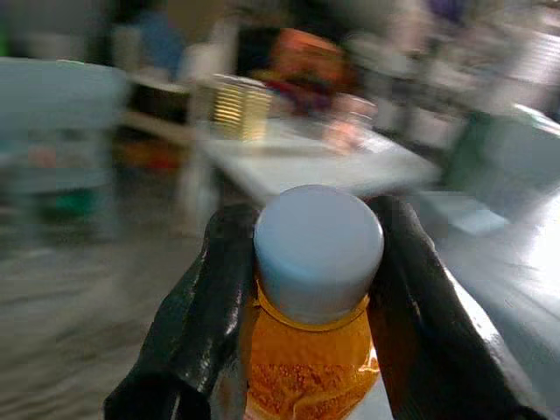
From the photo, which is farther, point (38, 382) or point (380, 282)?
point (38, 382)

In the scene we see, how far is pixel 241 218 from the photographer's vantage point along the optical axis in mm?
82

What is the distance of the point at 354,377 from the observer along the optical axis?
92 millimetres

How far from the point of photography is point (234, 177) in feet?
3.239

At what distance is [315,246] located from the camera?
73 millimetres

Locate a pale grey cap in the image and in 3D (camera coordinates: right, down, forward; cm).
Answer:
[318,248], at (0.8, 0.9, 7.2)

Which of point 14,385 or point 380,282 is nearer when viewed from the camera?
point 380,282

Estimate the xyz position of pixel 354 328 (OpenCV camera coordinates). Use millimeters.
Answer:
(18, 29, 86)

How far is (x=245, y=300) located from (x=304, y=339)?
0.092ft

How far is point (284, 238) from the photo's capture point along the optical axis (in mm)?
75

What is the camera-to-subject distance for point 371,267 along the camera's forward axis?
0.072 meters

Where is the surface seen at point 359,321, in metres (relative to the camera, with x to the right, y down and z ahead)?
(0.019, 0.028, 0.086)

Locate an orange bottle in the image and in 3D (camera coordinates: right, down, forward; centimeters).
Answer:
[311, 371], at (0.8, 4.1, 8.9)

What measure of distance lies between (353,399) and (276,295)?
4.4 centimetres

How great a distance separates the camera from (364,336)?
0.291 feet

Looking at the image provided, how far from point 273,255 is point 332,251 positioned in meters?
0.012

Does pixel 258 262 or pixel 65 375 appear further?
pixel 65 375

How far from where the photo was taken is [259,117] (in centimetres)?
112.0

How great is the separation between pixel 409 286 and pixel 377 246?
0.038 ft
